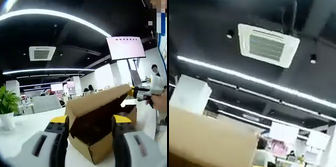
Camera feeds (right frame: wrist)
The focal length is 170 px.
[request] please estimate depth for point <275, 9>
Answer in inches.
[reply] Approximately 91.6 in.
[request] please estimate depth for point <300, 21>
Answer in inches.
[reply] Approximately 95.2 in.
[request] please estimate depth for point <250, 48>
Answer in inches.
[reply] Approximately 116.4 in.
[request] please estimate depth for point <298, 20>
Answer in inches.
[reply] Approximately 95.2 in.
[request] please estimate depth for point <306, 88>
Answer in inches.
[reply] Approximately 161.6 in.
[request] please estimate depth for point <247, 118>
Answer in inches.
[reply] Approximately 240.7 in.
